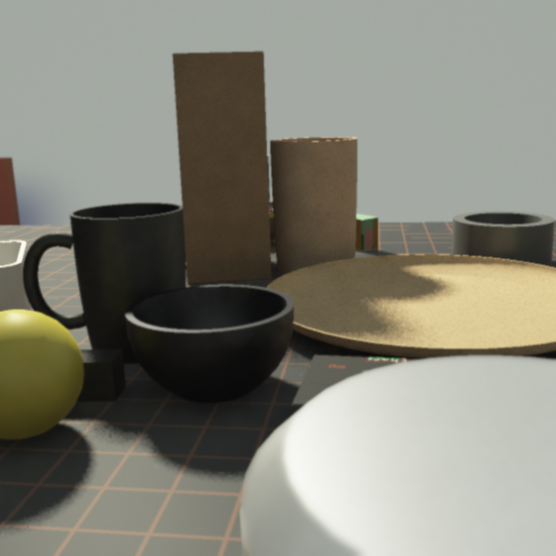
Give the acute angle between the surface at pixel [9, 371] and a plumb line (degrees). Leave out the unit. 24
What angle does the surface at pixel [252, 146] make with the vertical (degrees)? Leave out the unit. 0
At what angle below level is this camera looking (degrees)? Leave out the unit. 14
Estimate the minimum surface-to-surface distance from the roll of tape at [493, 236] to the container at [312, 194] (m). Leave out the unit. 0.10
